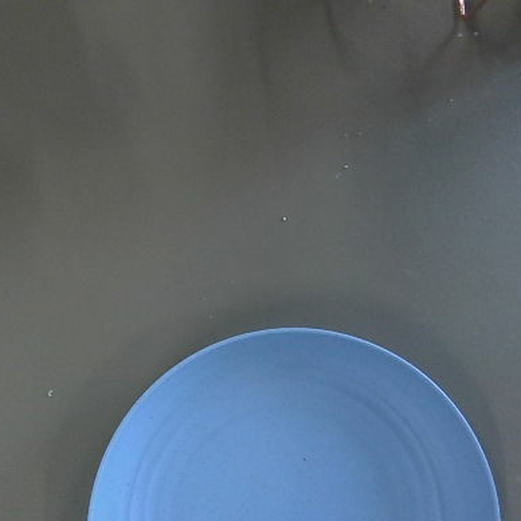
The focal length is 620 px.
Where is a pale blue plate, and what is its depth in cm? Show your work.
Location: (296, 493)
Endpoints: (94, 486), (494, 486)
Size in pixels = 494 - 94 = 400 px
Real size ~ 22.5 cm
Distance = focal length * real size / size in pixels = 620 * 22.5 / 400 = 34.9 cm
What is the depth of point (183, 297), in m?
0.37
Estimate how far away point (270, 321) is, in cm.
37.2
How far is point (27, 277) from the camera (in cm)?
37.0
